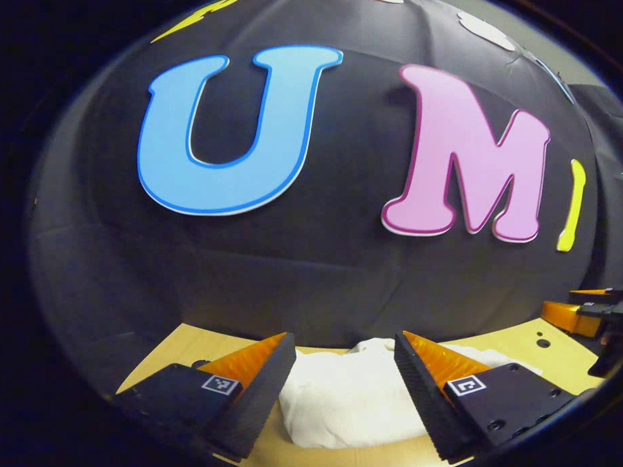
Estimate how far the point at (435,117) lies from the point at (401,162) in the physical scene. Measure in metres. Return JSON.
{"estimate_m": 0.101}
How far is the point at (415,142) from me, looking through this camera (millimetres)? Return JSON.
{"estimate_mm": 245}
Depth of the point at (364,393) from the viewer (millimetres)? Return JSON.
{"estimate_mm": 265}
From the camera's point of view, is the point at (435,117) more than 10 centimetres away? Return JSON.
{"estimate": true}
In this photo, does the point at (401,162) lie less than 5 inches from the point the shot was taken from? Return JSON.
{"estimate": false}
